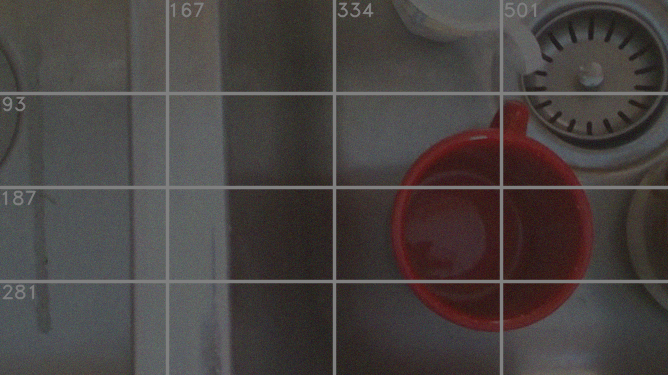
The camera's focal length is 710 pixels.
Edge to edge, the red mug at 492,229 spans 9.2 centimeters.
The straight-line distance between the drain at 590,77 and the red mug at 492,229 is 10.6 centimeters.
